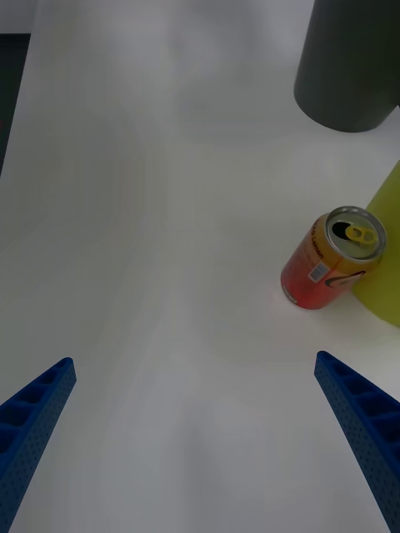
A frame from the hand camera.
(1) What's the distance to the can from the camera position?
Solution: about 10.6 inches
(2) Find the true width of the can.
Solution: about 2.4 inches
